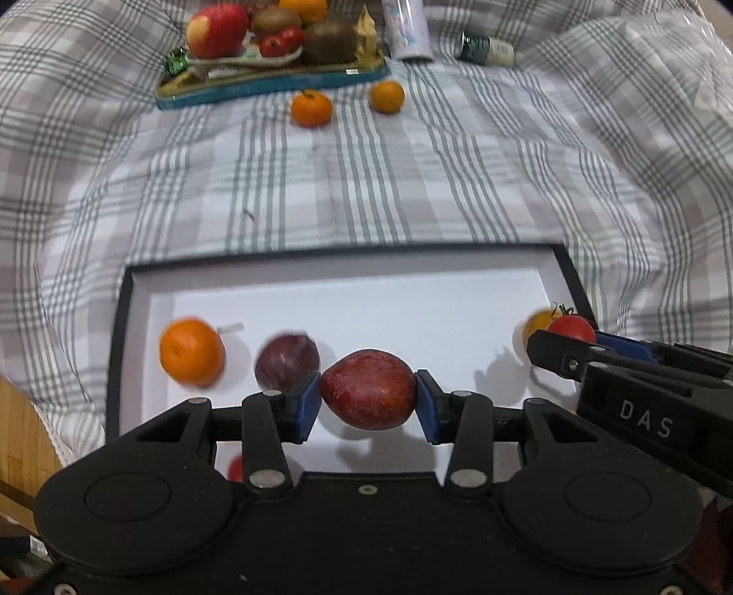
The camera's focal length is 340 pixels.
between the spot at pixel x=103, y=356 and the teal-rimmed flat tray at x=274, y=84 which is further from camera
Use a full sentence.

Given the spot at pixel x=103, y=356 and the teal-rimmed flat tray at x=274, y=84, the farther one from the lens is the teal-rimmed flat tray at x=274, y=84.

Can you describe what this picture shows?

A black two-fingered gripper holds a dark red, rounded object over a white tray with a black rim containing fruit-like items, on a plaid cloth with more fruit on a tray further back.

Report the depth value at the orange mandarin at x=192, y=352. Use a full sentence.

The orange mandarin at x=192, y=352 sits 0.179 meters from the camera.

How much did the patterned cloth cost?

The photo doesn't show what the cloth cost, so I can't tell.

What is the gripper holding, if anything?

A dark red, rounded fruit-like object

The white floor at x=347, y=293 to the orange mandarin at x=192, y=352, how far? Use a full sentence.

The 3D distance between the white floor at x=347, y=293 and the orange mandarin at x=192, y=352 comes to 0.117 meters.

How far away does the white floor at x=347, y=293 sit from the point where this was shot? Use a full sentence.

The depth of the white floor at x=347, y=293 is 0.247 meters.

